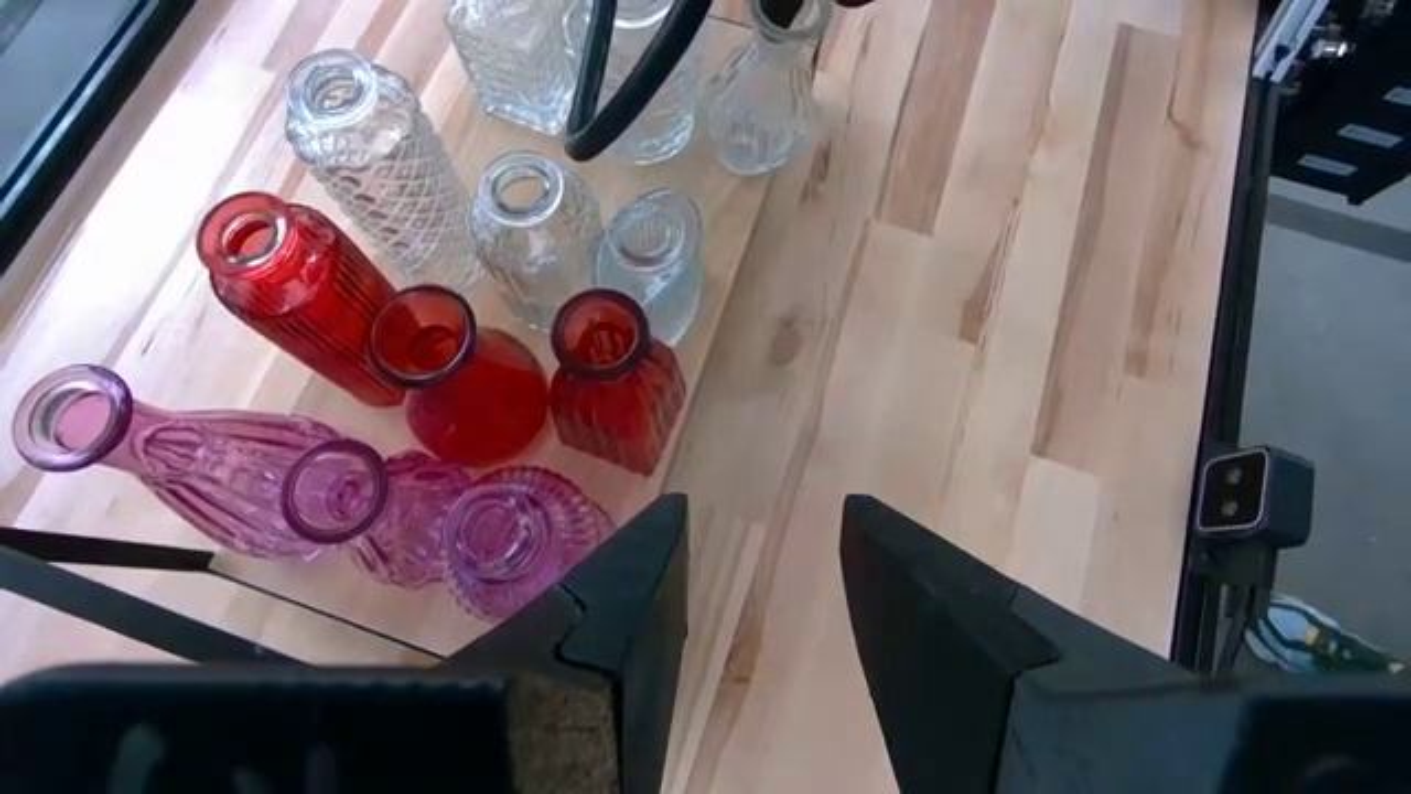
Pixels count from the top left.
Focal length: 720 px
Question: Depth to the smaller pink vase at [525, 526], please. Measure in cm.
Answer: 24.0 centimeters

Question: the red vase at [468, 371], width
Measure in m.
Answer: 0.059 meters

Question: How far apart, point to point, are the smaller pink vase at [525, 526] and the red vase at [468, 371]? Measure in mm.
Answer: 86 millimeters

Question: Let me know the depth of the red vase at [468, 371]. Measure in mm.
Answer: 295 millimeters

